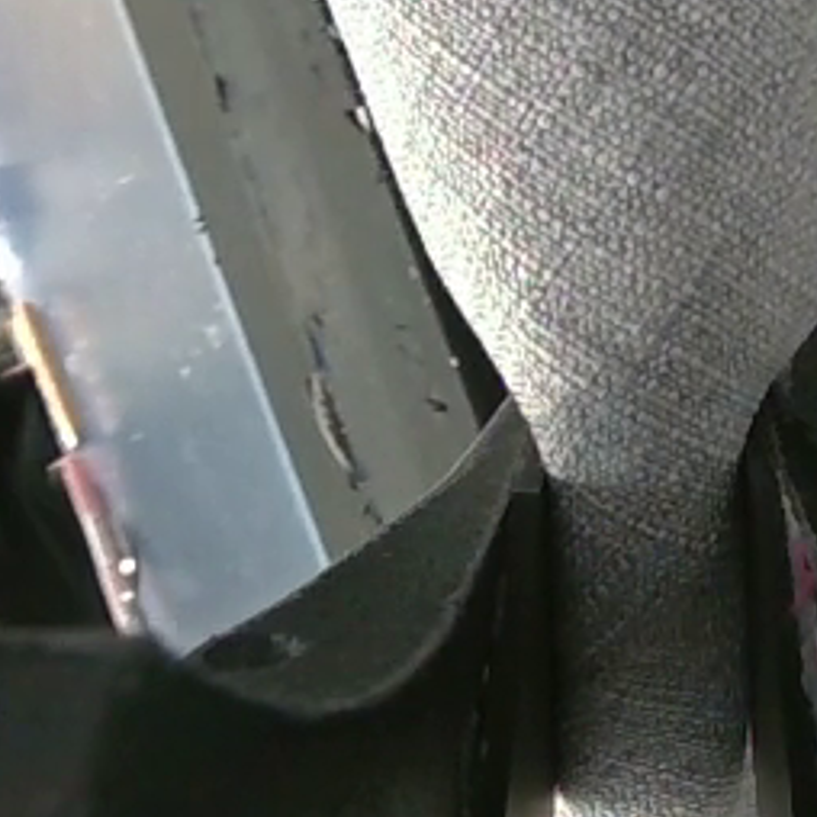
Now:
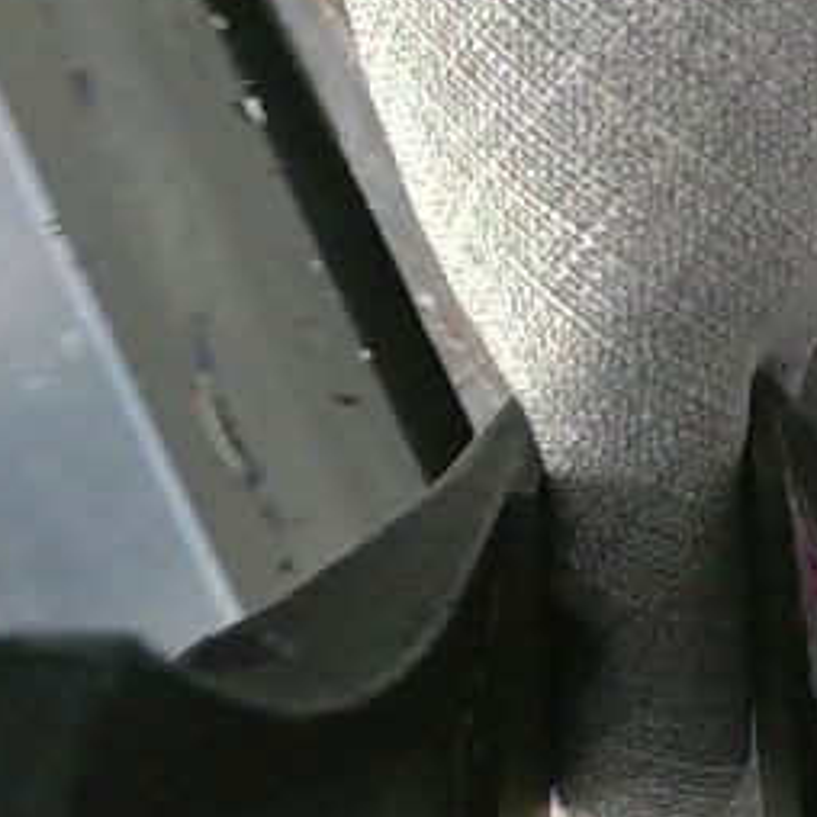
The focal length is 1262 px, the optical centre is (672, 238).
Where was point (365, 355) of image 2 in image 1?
[453, 363]
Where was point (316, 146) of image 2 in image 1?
hidden
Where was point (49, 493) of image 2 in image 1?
[197, 477]
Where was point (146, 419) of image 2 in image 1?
[272, 413]
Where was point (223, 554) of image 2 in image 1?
[333, 548]
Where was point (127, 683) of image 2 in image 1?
on the gripper
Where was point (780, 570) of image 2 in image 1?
on the gripper
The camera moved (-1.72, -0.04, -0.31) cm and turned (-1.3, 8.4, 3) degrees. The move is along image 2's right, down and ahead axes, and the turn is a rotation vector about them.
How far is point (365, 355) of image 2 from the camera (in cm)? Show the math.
In image 1: (453, 363)
Lens distortion: small
Without the rotation = (453, 363) rotated by (1.3, -8.4, -3) degrees = (263, 355)
Parallax in x = 263 - 365 = -102 px
Pixels from centre = 263 - 672 = -409 px
Depth = (focal length * move right - pixels from centre * move ahead) / parallax = (1262 * (-1.72) - (-409) * (-0.31)) / (-102) = (-2170.64 - 126.79) / (-102) = -2297.43 / (-102) = 22.5 cm
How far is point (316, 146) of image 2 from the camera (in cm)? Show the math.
In image 1: hidden, so can't triangulate
Depth ~ 22.3 cm
